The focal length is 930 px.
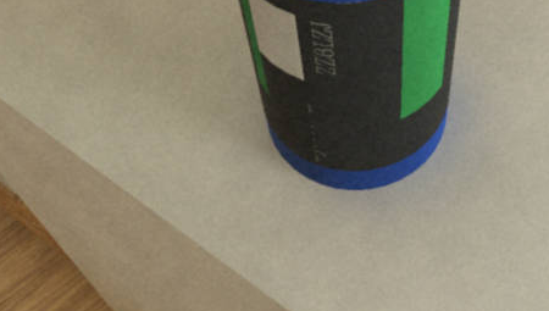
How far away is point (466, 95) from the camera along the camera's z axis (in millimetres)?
331

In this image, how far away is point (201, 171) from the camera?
0.33 meters

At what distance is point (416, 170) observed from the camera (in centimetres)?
32.0

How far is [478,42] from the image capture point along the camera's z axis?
1.120ft
